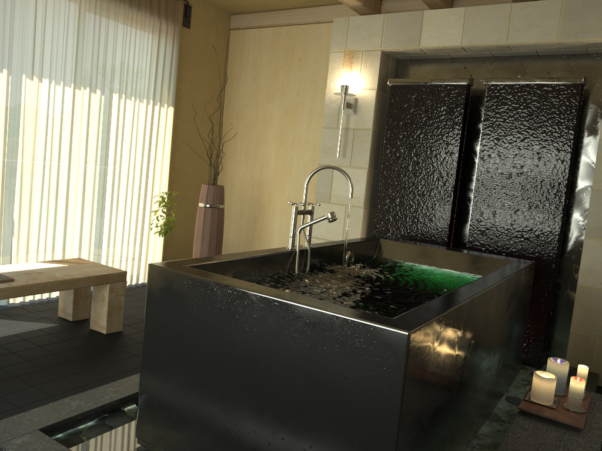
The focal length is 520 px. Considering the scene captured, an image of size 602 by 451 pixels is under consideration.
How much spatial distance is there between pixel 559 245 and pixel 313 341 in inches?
98.1

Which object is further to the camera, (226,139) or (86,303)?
(226,139)

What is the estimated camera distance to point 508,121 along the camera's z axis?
140 inches

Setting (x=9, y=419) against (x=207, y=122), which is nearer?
(x=9, y=419)

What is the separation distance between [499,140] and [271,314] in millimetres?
2544

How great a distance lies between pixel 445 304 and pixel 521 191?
6.65ft

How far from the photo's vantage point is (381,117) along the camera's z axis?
13.8 feet

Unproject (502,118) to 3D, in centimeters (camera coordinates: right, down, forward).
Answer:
(138, -68, 358)

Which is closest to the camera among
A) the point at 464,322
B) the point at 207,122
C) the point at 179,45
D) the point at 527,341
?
the point at 464,322

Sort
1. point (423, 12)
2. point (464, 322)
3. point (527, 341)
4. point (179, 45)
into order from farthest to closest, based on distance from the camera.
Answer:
point (179, 45) > point (423, 12) > point (527, 341) > point (464, 322)

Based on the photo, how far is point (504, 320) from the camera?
8.53 feet

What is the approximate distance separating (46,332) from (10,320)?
35cm

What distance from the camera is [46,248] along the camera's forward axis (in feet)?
12.7

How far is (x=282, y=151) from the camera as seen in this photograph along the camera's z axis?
4957 millimetres

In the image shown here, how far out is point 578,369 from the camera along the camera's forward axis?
2.44 m

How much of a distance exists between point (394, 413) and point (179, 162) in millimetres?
3889

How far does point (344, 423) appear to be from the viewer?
1559 mm

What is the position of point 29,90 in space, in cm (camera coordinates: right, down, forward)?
(-189, -88, 361)

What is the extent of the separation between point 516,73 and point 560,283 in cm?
154

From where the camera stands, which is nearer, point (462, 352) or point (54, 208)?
point (462, 352)

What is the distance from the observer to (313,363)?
5.29ft

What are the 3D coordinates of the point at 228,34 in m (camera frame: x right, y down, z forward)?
(-0.73, -1.85, 5.27)

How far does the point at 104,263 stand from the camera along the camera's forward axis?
435 cm
